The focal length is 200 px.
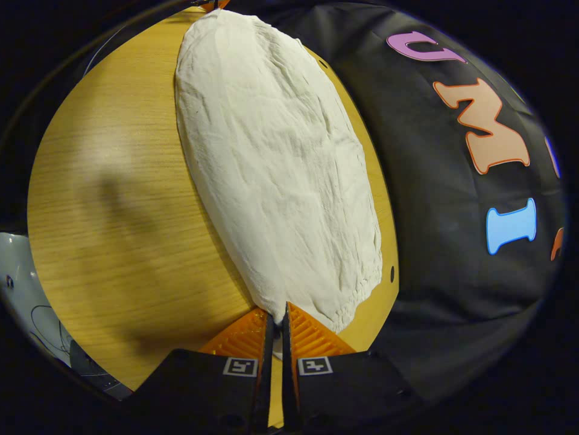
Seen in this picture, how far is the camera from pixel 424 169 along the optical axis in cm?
50.4

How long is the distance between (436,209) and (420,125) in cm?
32.2

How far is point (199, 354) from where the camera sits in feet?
0.186

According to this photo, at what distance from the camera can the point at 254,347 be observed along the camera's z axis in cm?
7.5

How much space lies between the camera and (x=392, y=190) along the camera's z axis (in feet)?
1.975

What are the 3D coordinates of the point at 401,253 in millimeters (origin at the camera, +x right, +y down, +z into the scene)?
(414, 145, 615)

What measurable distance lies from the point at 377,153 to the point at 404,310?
0.711m

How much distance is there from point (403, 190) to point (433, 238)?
0.214 meters

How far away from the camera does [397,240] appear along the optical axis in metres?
0.620

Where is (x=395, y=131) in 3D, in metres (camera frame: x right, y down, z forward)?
(0.375, -0.340, 0.544)

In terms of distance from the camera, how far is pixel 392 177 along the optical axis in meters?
0.592

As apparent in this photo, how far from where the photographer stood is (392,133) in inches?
21.77

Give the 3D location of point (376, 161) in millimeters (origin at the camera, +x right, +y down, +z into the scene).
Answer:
(279, -204, 555)

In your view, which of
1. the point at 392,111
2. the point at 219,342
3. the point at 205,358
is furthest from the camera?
the point at 392,111

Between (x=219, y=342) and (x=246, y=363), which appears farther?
(x=219, y=342)

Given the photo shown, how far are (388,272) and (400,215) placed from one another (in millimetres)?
247

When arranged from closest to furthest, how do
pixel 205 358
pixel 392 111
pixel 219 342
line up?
1. pixel 205 358
2. pixel 219 342
3. pixel 392 111

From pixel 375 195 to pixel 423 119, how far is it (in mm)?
397

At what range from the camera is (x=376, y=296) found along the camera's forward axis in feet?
1.220

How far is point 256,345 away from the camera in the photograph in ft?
0.253

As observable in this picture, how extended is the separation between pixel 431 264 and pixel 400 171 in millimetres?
386

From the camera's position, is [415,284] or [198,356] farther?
[415,284]
